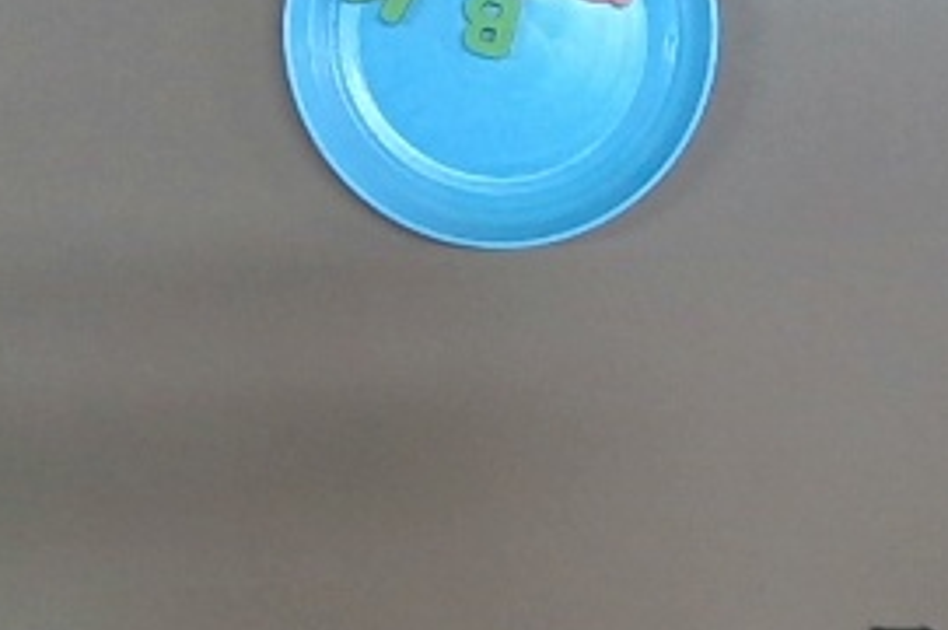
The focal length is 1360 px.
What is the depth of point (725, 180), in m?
0.647
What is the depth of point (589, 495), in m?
0.657
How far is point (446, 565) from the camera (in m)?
0.660
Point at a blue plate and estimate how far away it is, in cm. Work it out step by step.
Location: (519, 138)
Endpoints: (285, 31), (718, 31)
Size in the image = 718 - 285 = 433 px
Actual size ≈ 19.9 cm
Distance from the camera = focal length × actual size / size in the image = 1360 × 19.9 / 433 = 62.5 cm
